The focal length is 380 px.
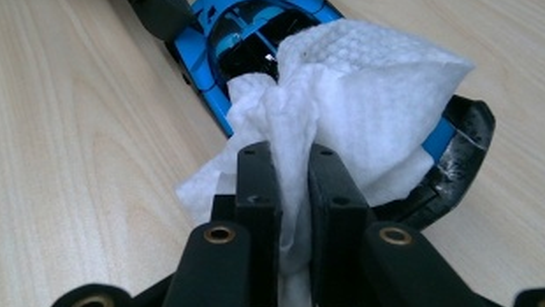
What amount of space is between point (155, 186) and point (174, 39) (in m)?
0.070

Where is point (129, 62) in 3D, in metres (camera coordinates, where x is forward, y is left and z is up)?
(0.192, 0.075, 0.048)

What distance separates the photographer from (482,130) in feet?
0.344

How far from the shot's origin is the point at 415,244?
0.066m

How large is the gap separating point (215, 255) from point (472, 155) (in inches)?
2.90

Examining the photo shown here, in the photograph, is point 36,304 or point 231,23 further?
point 231,23

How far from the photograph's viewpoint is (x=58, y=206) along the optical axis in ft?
0.472

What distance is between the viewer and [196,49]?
16.8 cm

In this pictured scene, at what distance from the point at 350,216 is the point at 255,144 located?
3.2 centimetres

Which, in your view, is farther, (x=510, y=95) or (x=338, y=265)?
(x=510, y=95)

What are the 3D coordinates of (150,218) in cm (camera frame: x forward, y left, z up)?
(14.2, 4.6, -2.5)

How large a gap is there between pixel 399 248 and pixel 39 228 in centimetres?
13.2

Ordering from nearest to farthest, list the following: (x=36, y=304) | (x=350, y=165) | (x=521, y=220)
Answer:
(x=350, y=165)
(x=36, y=304)
(x=521, y=220)

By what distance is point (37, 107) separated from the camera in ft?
0.568

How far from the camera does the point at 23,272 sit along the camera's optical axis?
0.129 meters

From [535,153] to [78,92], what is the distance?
0.205 metres

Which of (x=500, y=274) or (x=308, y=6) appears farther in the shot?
(x=308, y=6)

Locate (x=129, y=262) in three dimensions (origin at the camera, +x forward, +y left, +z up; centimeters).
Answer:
(13.2, 5.1, -3.9)

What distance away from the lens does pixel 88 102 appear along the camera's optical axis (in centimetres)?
17.6

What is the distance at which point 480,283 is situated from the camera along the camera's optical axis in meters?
0.132

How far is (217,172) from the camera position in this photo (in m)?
0.093

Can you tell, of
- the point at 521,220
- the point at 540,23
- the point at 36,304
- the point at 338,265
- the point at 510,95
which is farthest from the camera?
the point at 540,23

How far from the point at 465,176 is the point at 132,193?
11.5 cm
